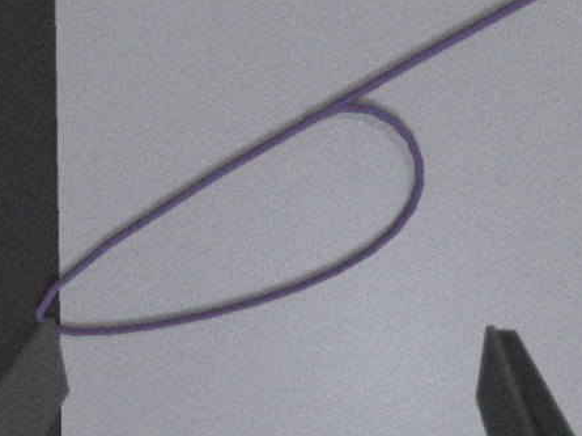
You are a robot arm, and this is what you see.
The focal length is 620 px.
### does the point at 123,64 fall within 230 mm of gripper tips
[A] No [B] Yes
B

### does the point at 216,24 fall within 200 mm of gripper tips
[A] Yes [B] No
A

